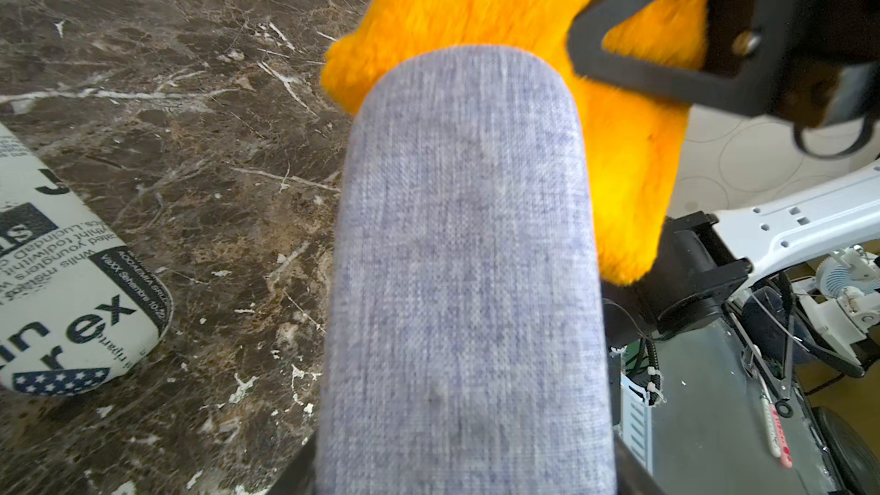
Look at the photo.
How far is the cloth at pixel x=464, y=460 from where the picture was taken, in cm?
6.6
